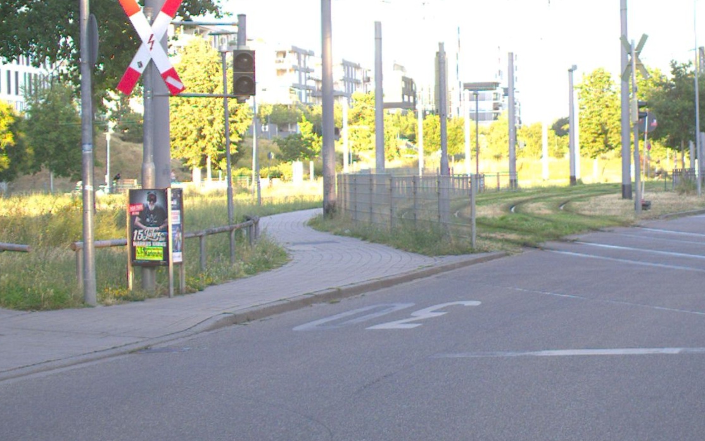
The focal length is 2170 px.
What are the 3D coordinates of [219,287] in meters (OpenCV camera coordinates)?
(-1.67, 0.83, 27.32)

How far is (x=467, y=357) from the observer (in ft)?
62.0

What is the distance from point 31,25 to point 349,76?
431 inches

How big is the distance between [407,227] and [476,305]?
18.0 meters

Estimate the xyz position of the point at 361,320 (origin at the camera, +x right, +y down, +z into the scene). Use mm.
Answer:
(99, 1091, 23951)

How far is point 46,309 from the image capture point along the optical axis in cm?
2361

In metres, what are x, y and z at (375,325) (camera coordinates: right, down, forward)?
(0.25, 1.13, 23.54)

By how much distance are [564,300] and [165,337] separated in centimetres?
683

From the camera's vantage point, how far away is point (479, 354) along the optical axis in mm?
19150

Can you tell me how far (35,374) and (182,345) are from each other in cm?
352

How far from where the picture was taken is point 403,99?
2956 inches

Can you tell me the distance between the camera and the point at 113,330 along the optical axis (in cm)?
2221

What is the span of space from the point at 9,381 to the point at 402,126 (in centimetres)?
5810

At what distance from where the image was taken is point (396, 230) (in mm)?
44859

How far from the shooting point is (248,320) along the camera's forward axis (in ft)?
75.3

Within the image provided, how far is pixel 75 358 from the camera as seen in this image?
1952cm

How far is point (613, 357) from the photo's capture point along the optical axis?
59.9 ft
